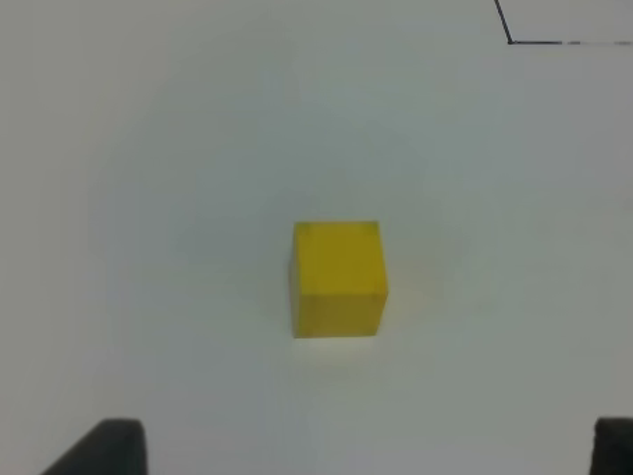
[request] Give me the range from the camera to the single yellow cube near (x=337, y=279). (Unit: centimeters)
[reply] 36.5 cm.
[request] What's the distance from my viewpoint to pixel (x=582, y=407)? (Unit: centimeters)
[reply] 38.6 cm.
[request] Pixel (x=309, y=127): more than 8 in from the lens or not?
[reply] Yes.
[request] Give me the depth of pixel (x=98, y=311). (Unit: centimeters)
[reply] 39.7 cm.
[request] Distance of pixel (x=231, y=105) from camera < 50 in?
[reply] Yes.
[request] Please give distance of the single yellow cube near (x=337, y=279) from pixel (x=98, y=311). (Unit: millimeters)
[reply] 115 mm.
